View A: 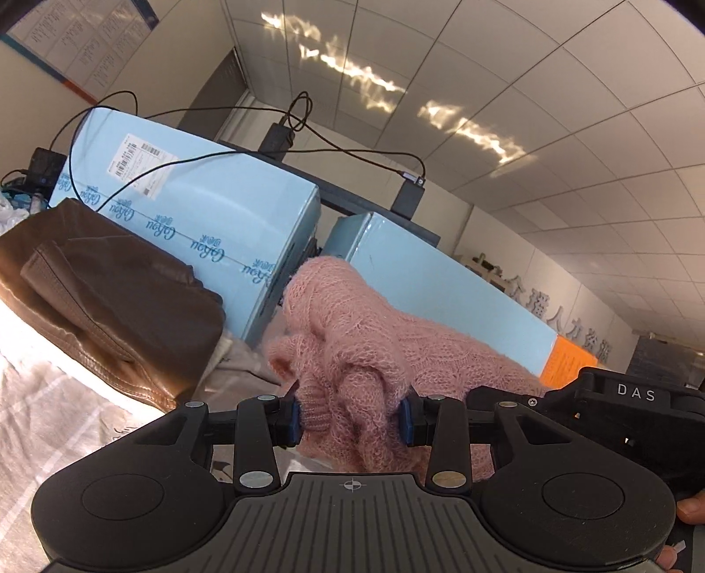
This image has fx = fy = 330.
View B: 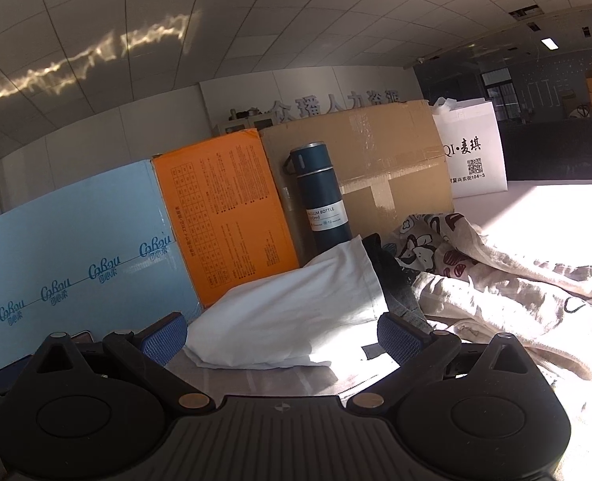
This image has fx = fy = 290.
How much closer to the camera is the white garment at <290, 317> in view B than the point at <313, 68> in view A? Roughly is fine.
2352 mm
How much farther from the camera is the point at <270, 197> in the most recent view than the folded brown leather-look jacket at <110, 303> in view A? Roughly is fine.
328 mm
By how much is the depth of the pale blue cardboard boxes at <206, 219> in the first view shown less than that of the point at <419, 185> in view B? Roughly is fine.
205 mm
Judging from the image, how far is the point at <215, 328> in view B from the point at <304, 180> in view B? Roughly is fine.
around 287 mm
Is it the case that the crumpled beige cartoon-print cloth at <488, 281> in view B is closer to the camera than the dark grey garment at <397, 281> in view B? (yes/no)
yes
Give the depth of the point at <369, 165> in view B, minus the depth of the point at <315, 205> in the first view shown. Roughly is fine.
131 mm
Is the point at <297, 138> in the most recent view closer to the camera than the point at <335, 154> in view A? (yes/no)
yes
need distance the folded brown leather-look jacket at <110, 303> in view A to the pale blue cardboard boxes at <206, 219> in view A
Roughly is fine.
around 240 mm
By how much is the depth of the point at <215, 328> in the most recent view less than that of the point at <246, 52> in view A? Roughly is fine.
2322 mm
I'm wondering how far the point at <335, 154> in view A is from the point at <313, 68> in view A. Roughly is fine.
around 1444 mm
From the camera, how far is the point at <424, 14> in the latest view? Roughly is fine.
around 2902 mm
